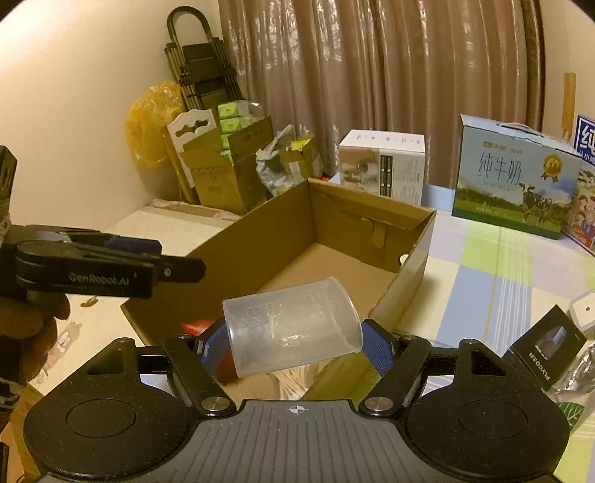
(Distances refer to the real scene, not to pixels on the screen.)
Prompt: If I drew a straight line from the point at [170, 40] to the point at [318, 323], how long would it be?
Response: 1915 millimeters

Prompt: What depth does the camera see the point at [170, 40] at?
Response: 1204 millimeters

Prompt: Taking the point at [473, 324] as the reference, how far behind it is the point at [290, 278] in depth?
Response: 121 millimeters

